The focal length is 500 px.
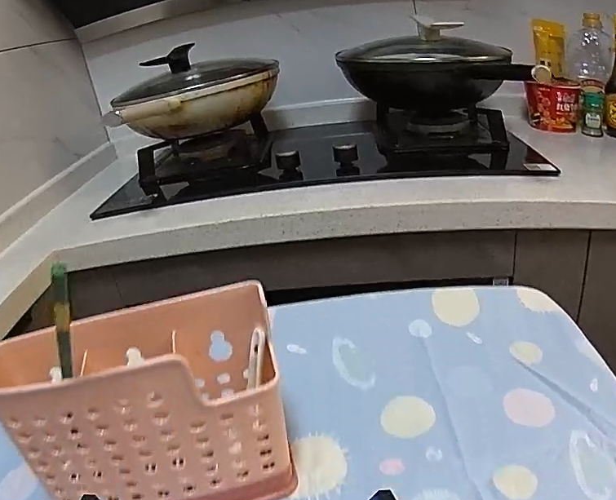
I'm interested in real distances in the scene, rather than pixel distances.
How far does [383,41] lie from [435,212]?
0.425 meters

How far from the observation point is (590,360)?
0.431m

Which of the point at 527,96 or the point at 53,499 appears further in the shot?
the point at 527,96

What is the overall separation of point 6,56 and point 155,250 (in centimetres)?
54.9

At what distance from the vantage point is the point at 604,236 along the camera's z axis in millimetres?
648

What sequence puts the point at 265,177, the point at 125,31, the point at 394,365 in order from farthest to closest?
the point at 125,31
the point at 265,177
the point at 394,365

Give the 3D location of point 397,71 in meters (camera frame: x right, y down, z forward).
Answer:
(0.150, -0.297, 0.787)

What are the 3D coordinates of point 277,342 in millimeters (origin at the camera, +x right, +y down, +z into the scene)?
(-29, 91, 491)

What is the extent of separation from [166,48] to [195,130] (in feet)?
1.342

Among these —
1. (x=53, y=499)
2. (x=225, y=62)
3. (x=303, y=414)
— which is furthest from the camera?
(x=225, y=62)

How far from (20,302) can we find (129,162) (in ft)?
2.023

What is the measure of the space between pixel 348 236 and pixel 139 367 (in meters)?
0.456

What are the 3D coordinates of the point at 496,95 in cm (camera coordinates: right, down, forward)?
(45.0, -38.7, 111.9)

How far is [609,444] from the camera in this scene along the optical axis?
0.335 meters

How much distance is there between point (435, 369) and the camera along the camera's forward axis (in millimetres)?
440

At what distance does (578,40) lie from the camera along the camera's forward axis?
984 millimetres

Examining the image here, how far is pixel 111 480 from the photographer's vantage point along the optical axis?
11.36 inches

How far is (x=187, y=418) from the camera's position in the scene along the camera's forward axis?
28.0 cm

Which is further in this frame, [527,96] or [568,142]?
[527,96]

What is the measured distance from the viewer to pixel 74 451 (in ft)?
0.900

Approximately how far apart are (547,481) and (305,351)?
25.5cm

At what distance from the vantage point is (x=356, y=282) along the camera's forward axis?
28.05 inches

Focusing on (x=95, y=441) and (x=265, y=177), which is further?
(x=265, y=177)
